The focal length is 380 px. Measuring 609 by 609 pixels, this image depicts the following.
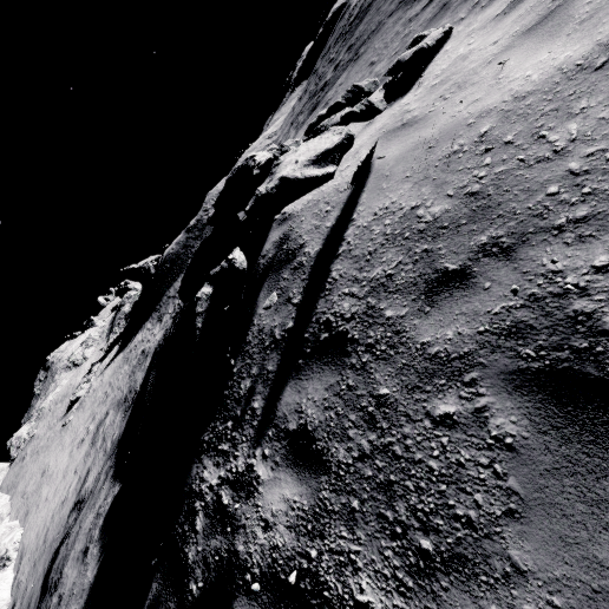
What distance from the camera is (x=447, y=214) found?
3.48 meters

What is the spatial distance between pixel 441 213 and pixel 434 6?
657cm

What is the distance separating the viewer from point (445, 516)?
2.36m

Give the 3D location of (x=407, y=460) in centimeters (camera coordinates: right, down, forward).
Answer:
(74, 113, 272)

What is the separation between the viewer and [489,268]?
2.91 m

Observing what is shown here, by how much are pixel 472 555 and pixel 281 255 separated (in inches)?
179

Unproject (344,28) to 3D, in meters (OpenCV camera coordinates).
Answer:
(1.88, -13.20, 18.47)

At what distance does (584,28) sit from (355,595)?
4814 millimetres

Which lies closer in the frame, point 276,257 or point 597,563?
point 597,563

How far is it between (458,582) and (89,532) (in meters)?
9.69

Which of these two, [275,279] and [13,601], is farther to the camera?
[13,601]

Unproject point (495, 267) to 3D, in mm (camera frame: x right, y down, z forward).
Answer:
(1431, -276, 2871)

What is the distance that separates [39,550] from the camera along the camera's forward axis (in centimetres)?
1840

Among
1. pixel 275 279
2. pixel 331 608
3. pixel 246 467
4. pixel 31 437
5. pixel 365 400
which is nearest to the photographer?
pixel 331 608

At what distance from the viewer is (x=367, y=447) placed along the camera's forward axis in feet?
9.93

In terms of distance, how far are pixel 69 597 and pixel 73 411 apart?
32516 millimetres

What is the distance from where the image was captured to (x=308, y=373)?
13.2ft

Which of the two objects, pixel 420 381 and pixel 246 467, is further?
pixel 246 467

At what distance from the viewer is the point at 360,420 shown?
10.5ft

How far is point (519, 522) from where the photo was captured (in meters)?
2.06

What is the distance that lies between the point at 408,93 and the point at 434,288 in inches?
154

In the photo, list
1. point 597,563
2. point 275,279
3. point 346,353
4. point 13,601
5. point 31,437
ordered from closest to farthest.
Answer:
point 597,563 → point 346,353 → point 275,279 → point 13,601 → point 31,437

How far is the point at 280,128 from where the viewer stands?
110 ft
